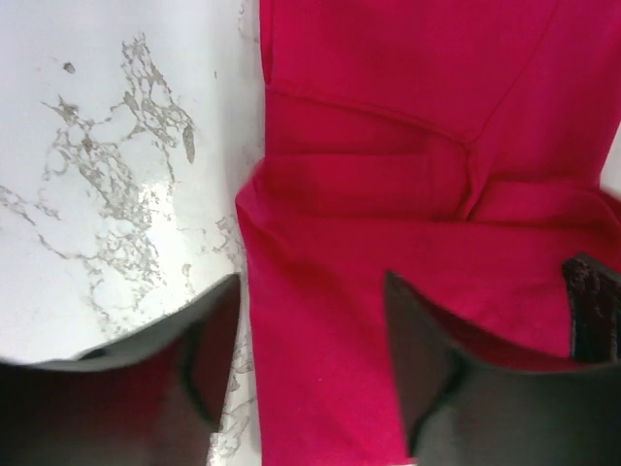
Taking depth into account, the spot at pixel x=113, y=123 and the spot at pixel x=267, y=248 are 97 mm apart.
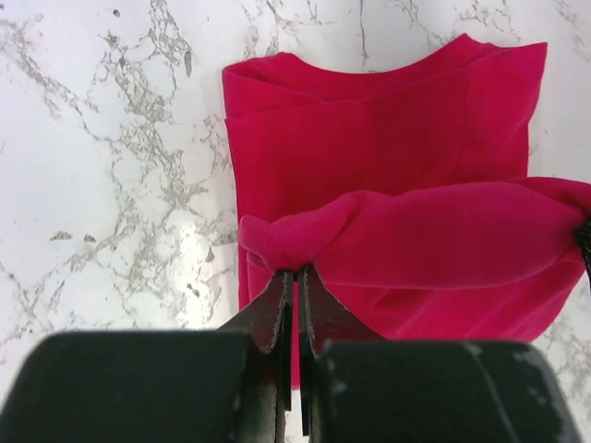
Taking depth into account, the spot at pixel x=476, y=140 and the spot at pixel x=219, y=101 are 198 mm apart.
